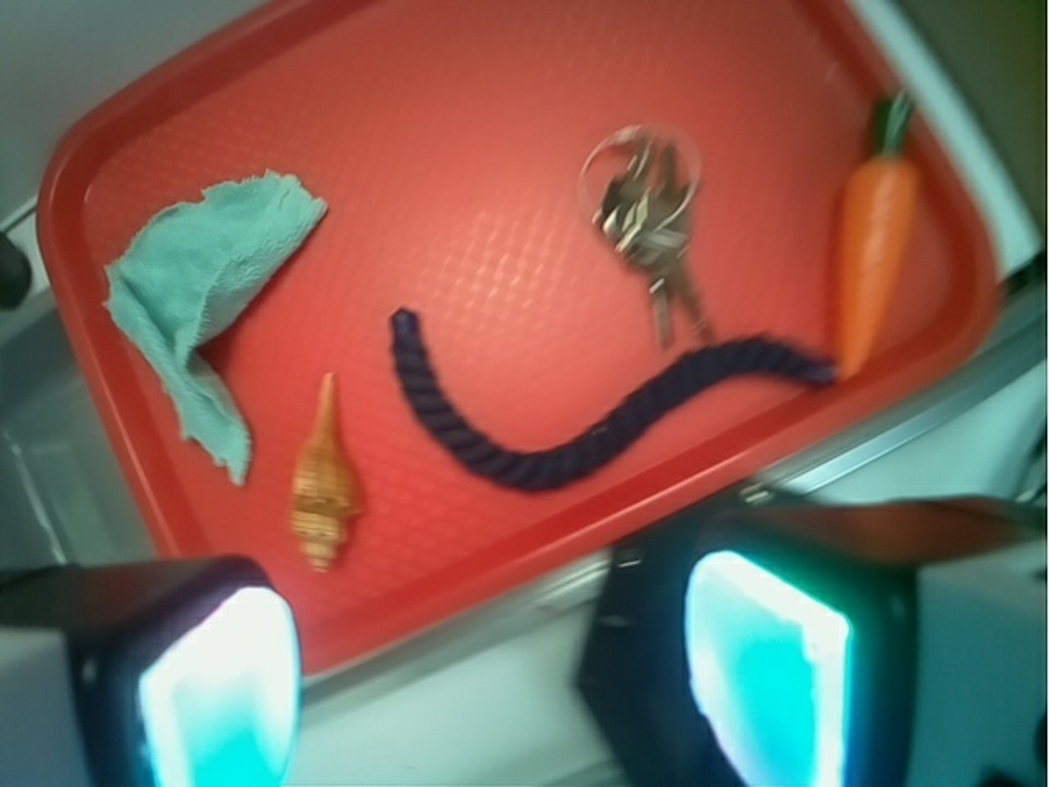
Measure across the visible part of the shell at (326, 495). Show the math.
Actual span: about 8.8 cm
Opposite edges: (326, 374), (326, 569)
Span in pixels = 569 - 374 = 195 px
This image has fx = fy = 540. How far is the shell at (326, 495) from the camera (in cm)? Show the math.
Depth = focal length * actual span / span in pixels = 540 * 8.8 / 195 = 24.4 cm
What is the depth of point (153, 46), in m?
0.266
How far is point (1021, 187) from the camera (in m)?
0.240
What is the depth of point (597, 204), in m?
0.248
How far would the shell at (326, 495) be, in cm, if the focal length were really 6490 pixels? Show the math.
Depth = focal length * actual span / span in pixels = 6490 * 8.8 / 195 = 292.9 cm
